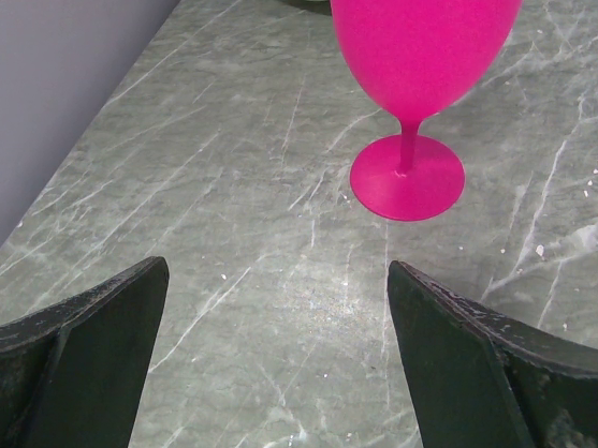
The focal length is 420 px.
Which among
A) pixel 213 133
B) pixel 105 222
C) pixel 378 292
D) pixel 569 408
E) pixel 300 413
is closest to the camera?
pixel 569 408

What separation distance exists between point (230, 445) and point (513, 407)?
17.7 centimetres

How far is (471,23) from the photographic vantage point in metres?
0.158

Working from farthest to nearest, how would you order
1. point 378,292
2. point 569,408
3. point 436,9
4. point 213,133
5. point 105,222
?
point 213,133
point 105,222
point 378,292
point 436,9
point 569,408

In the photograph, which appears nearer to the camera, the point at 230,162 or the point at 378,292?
the point at 378,292

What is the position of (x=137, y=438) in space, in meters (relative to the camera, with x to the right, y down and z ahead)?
(-0.087, 0.116, 0.222)

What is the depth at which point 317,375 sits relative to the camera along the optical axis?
227 mm

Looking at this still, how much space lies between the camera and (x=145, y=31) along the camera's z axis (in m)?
0.477

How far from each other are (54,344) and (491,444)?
0.088m

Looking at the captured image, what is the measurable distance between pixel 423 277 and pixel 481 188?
0.556 feet

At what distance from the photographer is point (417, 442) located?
0.204 metres

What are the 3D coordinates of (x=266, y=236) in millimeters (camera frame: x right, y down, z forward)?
(-22, 8, 281)

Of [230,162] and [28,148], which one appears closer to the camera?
[230,162]

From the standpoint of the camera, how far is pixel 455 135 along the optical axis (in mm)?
303

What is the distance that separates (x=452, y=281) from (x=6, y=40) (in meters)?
0.381

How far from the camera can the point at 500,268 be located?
245 millimetres

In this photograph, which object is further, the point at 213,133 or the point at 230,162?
the point at 213,133

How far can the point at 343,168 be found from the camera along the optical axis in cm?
30.2

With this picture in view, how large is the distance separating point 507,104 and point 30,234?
0.374 metres

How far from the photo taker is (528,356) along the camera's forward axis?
2.89 inches

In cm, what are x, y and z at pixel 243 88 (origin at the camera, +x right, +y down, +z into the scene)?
(-5.0, -12.1, 37.0)

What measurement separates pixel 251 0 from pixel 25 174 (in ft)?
0.958

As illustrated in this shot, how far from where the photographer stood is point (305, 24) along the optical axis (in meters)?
0.409
